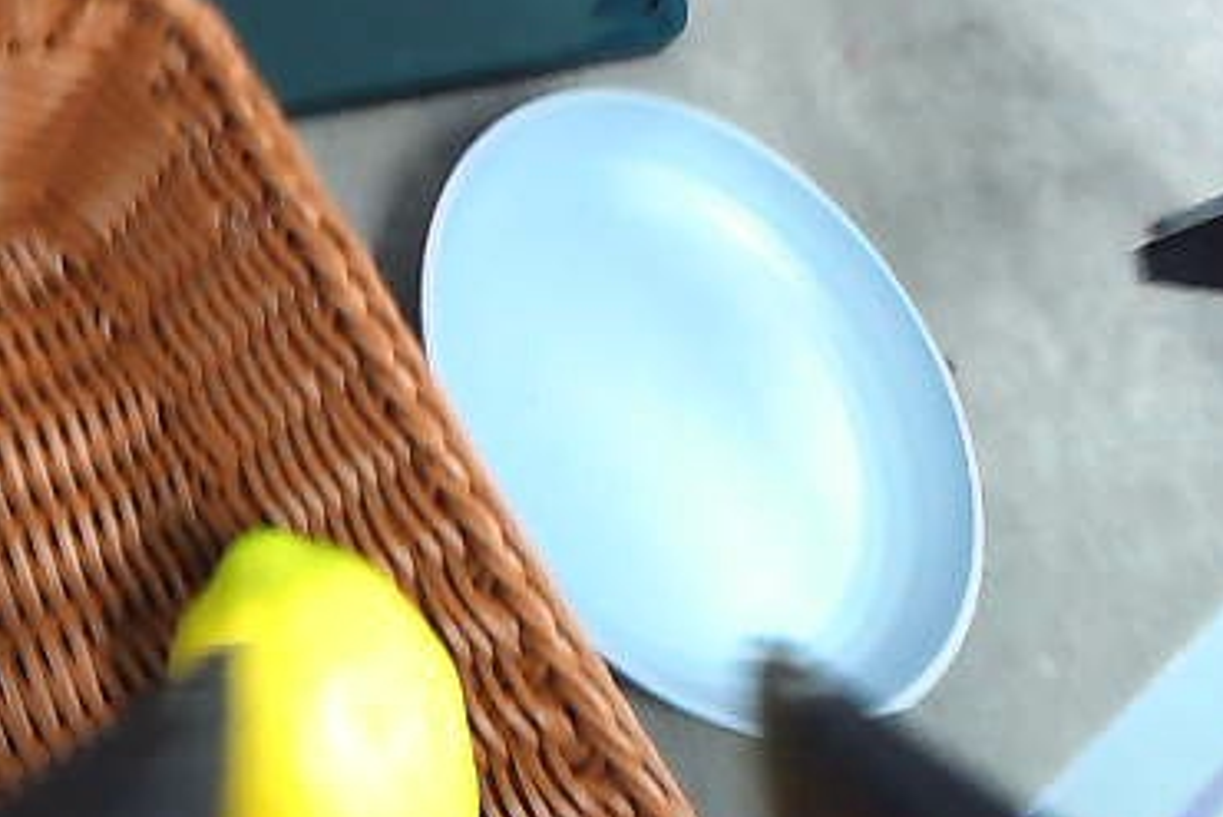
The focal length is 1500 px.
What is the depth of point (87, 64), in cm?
33.9
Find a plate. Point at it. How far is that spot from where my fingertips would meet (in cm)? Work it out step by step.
Where the fingertips would meet: at (496, 692), depth ≈ 13.3 cm
Plate: at (705, 405), depth ≈ 46.3 cm
Forward = object depth − fingertip depth = 46.3 − 13.3 = 33.0 cm
Right of the fingertips ≈ 6.4 cm
Down from the fingertips ≈ -2.2 cm
Distance = √(forward² + right² + down²) = √(33.0² + 6.4² + (-2.2)²) = 33.7 cm
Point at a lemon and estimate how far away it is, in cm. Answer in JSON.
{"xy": [345, 735], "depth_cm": 27.4}
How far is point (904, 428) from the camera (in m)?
0.499
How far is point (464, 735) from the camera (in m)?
0.295
